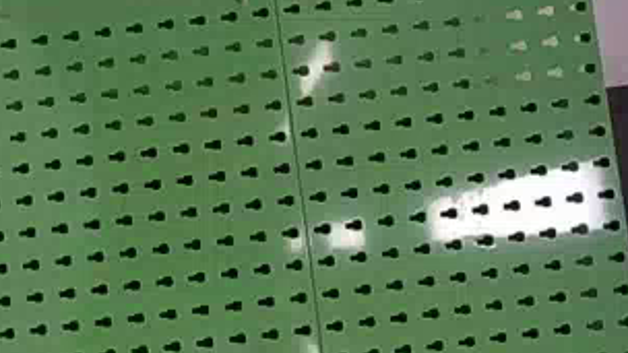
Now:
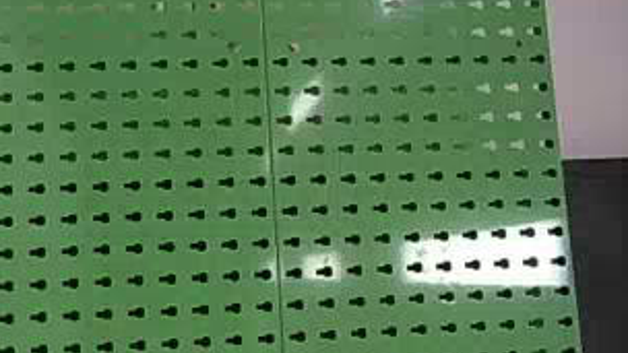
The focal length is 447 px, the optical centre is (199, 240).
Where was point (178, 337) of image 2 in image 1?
[208, 303]
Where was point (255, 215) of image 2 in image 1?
[277, 172]
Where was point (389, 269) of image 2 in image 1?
[422, 217]
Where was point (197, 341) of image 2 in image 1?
[228, 306]
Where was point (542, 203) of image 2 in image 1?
[585, 133]
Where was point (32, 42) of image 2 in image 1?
[33, 14]
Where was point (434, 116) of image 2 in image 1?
[461, 51]
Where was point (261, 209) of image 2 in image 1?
[283, 165]
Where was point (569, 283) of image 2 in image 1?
[619, 217]
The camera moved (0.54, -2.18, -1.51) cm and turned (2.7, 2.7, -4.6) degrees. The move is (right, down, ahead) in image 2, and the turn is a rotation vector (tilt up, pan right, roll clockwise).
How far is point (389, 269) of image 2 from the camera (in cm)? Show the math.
Match in image 1: (422, 217)
Lens distortion: small
Corrected for the turn = (422, 217) rotated by (-2.7, -2.7, 4.6) degrees = (396, 255)
Shift in y = 255 - 269 = -14 px
Pixels from centre = 255 - 240 = 15 px
Depth = (focal length × move down - pixels from centre × move ahead) / shift = (447 × (-2.18) - 15 × (-1.51)) / (-14) = (-974.46 - (-22.65)) / (-14) = -951.81 / (-14) = 68.0 cm
